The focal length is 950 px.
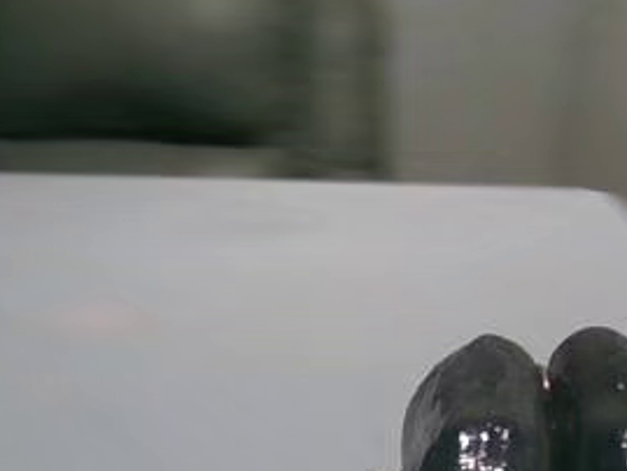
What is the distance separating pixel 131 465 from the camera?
0.384 m

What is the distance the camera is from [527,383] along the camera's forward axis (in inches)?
3.42

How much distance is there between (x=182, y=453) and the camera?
395 millimetres

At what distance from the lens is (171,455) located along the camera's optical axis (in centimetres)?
39.2

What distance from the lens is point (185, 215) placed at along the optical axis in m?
0.863

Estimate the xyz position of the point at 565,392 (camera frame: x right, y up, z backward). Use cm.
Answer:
(2.3, -1.4, -8.4)

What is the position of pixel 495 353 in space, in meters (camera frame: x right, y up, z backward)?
(0.018, -0.012, -0.095)

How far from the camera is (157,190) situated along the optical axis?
0.919m

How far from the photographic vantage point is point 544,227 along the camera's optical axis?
78.7 centimetres

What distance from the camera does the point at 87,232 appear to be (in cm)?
84.2

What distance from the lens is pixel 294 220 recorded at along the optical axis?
83.9 centimetres
